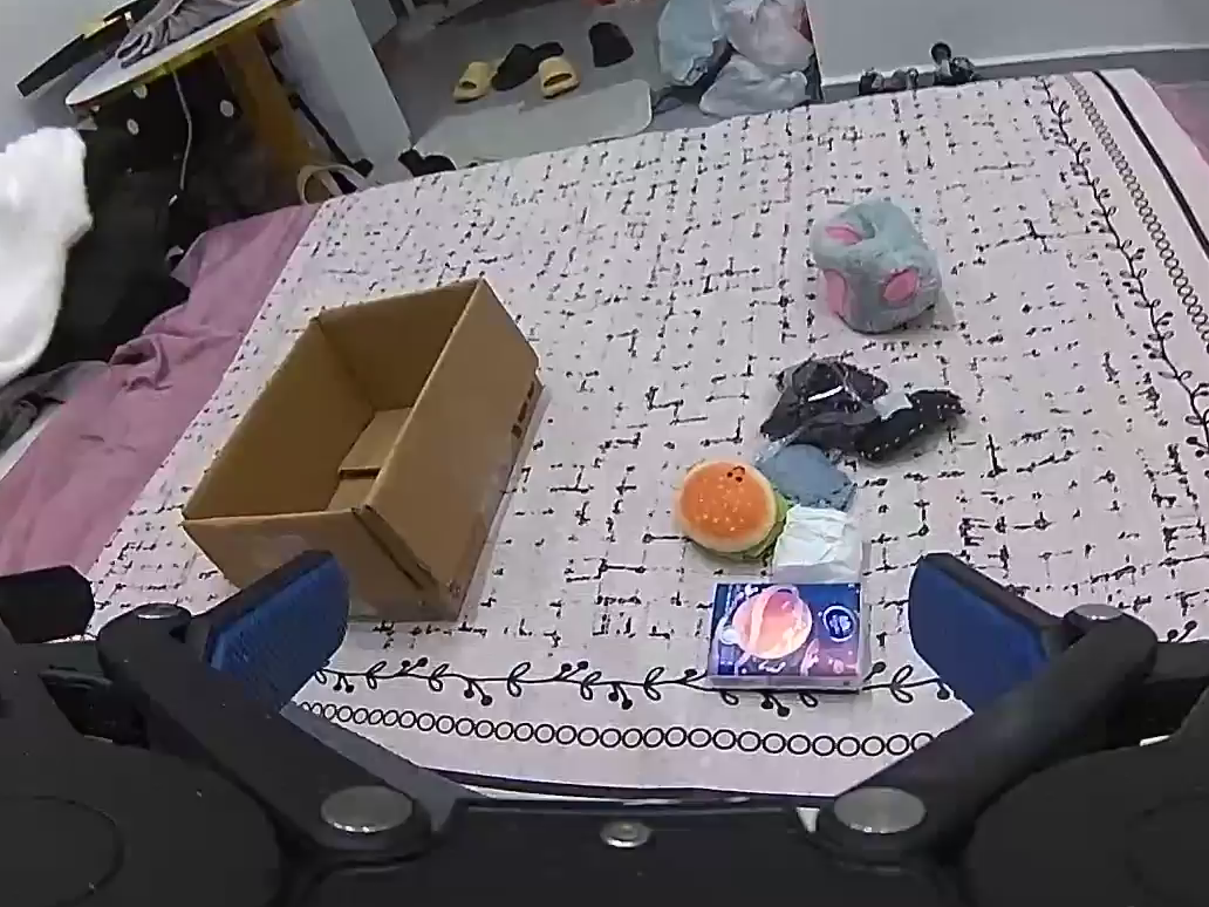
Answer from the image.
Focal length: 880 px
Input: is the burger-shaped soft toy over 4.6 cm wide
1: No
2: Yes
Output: 2
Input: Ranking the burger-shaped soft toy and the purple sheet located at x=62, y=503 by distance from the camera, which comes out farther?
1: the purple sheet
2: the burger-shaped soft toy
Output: 1
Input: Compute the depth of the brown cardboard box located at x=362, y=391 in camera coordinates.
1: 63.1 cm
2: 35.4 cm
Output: 1
